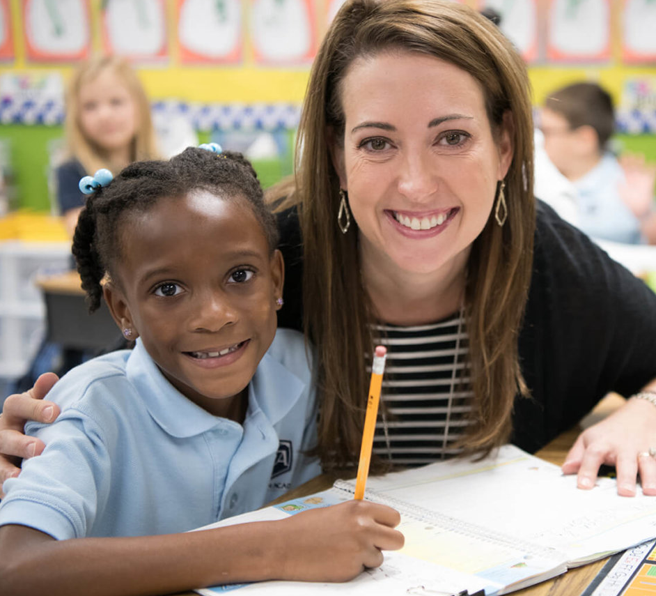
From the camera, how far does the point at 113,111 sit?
13.1 feet

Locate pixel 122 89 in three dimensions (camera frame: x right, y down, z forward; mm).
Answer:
(-993, -1005, 4005)

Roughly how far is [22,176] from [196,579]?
4470mm

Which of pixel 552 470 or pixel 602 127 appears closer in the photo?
pixel 552 470

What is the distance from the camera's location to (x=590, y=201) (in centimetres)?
391

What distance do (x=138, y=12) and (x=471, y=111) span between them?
13.0ft

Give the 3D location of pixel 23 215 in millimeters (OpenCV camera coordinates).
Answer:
(-1759, -478, 4780)

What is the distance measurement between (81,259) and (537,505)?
718 mm

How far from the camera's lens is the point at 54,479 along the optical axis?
34.9 inches

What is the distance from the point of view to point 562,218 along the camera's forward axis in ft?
4.94

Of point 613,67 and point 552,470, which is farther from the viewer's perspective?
point 613,67

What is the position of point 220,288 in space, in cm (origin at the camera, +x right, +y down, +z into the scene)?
(-14, -1, 106)

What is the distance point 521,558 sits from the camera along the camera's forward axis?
0.88 m

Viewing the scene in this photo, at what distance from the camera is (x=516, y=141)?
1274mm

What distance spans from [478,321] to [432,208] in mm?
226

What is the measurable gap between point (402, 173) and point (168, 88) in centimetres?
382

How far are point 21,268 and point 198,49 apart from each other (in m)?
1.55

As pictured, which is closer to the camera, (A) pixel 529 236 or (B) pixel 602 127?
(A) pixel 529 236

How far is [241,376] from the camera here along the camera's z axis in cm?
109

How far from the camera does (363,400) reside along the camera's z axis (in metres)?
1.28

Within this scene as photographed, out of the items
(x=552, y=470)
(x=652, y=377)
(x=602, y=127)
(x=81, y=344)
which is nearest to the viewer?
(x=552, y=470)

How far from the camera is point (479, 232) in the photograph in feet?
4.08

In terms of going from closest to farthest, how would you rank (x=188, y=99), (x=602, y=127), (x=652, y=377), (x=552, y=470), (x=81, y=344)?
(x=552, y=470)
(x=652, y=377)
(x=81, y=344)
(x=602, y=127)
(x=188, y=99)
